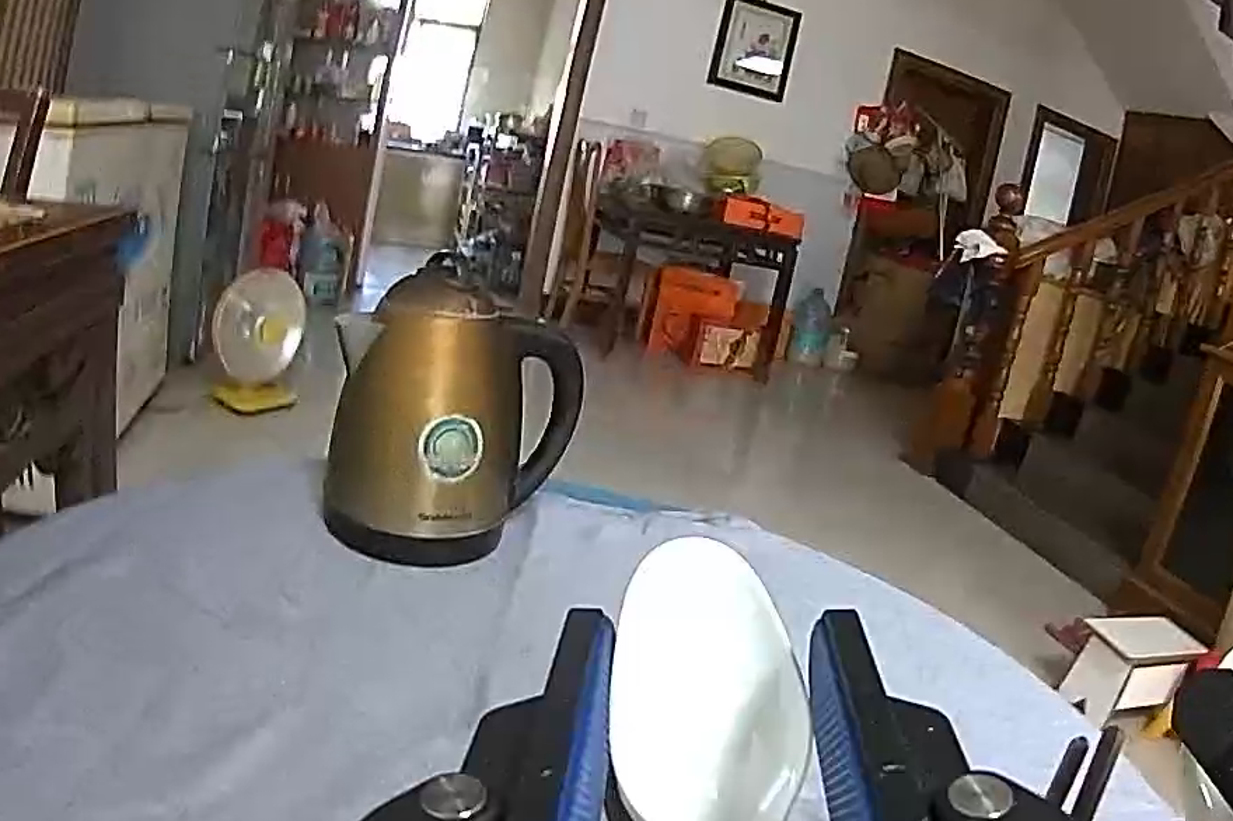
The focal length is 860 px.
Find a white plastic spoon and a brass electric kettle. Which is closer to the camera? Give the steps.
White plastic spoon: at (706, 695), depth ≈ 12.4 cm
Brass electric kettle: at (426, 481), depth ≈ 62.8 cm
Comparison: 12.4 < 62.8
Closer: white plastic spoon
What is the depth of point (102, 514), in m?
0.567
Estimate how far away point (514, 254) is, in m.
4.835
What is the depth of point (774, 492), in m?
2.852
